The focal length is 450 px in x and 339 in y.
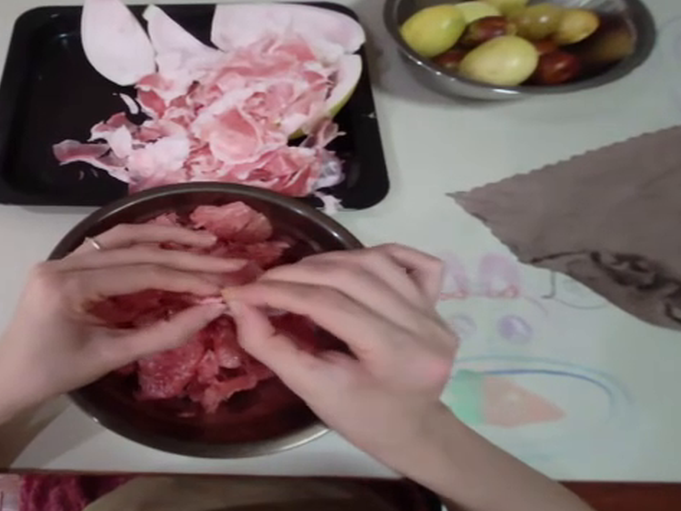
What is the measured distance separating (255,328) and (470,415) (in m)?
0.223

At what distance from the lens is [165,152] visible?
0.345 metres

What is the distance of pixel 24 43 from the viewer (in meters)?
0.336

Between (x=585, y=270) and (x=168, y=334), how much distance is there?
0.338 metres

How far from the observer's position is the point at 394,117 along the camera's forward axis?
451mm

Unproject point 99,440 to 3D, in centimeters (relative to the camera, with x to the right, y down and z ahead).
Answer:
(-15.8, 17.4, 29.1)

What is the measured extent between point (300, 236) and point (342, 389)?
0.492 ft

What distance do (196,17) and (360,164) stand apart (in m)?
0.288

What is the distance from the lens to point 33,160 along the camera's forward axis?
0.331m

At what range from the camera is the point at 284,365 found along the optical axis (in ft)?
0.721

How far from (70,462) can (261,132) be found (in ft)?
1.146

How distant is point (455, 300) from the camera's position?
16.12 inches

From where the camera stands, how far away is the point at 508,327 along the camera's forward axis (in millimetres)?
416

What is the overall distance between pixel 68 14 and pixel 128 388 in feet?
1.461

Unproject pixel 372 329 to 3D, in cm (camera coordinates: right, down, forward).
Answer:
(1.0, 3.8, 19.9)

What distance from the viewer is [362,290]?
20.6 centimetres

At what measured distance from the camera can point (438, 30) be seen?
425mm

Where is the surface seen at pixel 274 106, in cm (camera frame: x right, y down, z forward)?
(-4.6, -15.3, 35.4)
